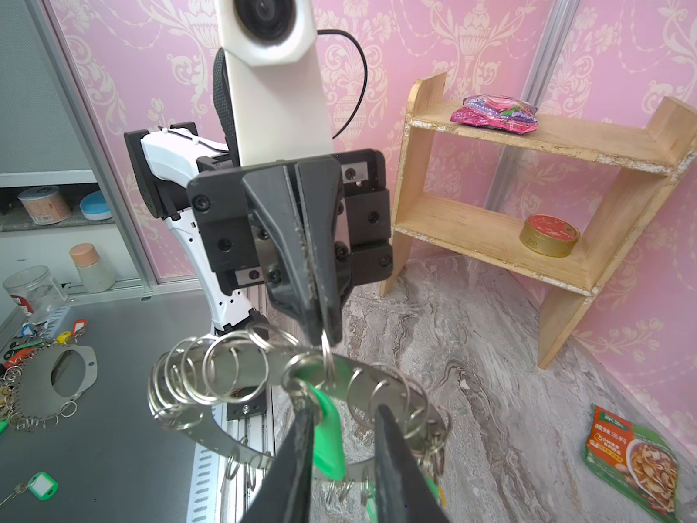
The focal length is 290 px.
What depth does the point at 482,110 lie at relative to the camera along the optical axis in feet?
1.608

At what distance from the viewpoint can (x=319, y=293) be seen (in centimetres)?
8.8

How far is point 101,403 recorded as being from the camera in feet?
1.780

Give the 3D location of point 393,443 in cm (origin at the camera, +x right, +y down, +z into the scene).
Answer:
(1.1, 4.3, 7.6)

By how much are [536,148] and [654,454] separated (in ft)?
1.750

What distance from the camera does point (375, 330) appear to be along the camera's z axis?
0.713 metres

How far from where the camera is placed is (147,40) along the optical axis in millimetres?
524

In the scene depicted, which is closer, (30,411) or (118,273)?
(30,411)

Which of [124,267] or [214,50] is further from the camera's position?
[124,267]

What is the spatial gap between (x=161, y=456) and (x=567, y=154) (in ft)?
2.593

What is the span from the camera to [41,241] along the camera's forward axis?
0.710 meters

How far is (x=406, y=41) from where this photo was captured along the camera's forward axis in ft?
2.078

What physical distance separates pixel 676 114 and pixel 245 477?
33.43 inches

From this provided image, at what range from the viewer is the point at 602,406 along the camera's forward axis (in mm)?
603

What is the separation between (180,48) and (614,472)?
1.043 m

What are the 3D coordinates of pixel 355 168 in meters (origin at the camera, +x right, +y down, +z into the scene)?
(0.004, -0.048, 0.163)

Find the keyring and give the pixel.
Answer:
[216,441]

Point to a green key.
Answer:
(329, 439)

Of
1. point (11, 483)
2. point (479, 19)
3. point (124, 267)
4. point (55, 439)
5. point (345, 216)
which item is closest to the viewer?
point (345, 216)
